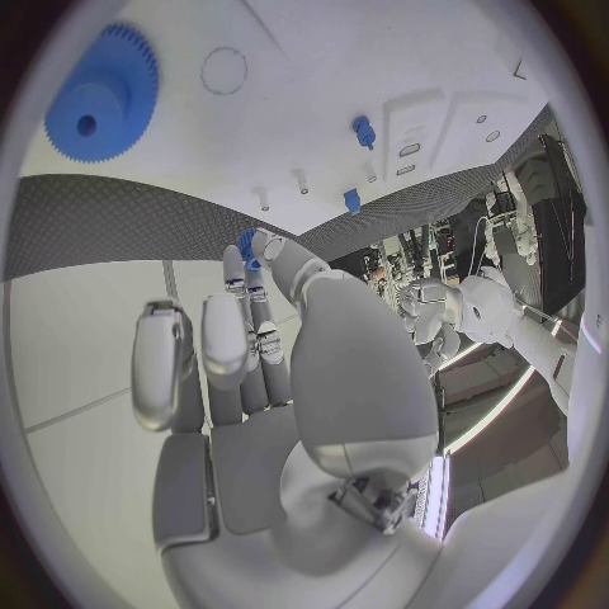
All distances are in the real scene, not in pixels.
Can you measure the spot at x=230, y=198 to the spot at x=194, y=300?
They're about 30 in apart.
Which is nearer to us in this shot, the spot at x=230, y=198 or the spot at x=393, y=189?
The spot at x=230, y=198 is closest.
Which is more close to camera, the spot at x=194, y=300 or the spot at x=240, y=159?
Should be the spot at x=240, y=159.
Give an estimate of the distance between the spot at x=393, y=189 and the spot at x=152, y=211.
12 in or so.
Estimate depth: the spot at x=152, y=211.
I'd estimate 5 in.
